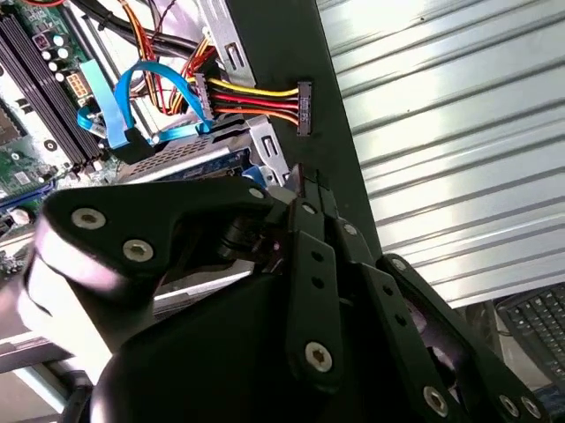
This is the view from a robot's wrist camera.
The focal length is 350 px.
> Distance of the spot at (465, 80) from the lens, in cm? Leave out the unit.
33.6
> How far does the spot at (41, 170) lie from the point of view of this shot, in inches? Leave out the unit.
14.1
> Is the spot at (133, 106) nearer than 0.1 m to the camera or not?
Nope.
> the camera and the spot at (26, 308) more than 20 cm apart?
Nope.
